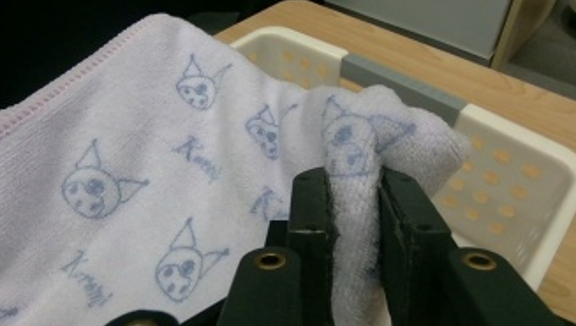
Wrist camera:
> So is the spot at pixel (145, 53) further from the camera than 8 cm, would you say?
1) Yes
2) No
1) Yes
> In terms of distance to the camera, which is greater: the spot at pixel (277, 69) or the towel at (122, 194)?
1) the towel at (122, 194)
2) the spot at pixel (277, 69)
2) the spot at pixel (277, 69)
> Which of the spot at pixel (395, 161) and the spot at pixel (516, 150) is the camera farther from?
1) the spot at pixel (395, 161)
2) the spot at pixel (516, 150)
2) the spot at pixel (516, 150)
